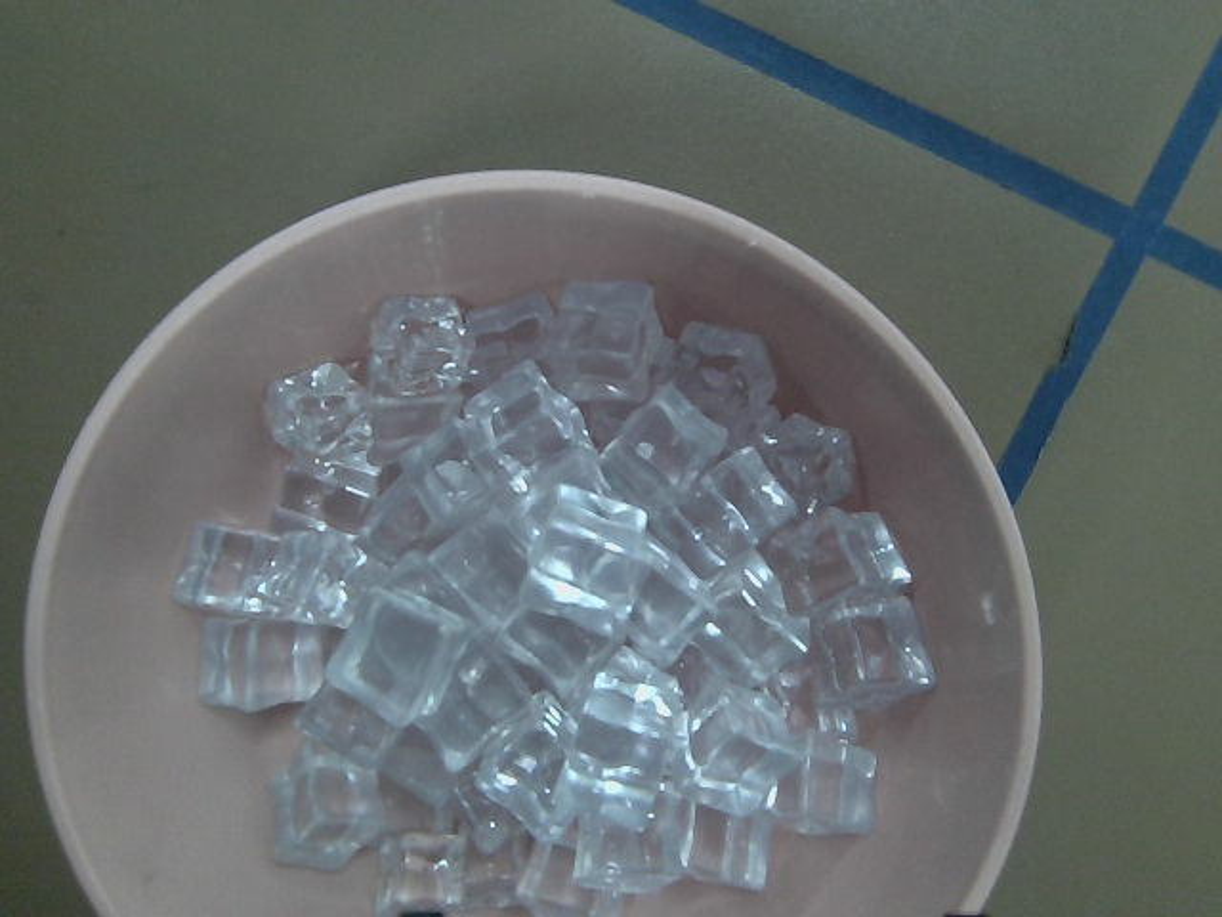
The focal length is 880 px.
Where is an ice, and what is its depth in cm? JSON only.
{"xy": [256, 663], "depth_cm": 22.2}
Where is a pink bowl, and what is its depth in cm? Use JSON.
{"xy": [155, 778], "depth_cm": 20.4}
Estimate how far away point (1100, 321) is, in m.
0.26
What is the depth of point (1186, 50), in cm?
24.9
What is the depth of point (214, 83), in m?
0.26
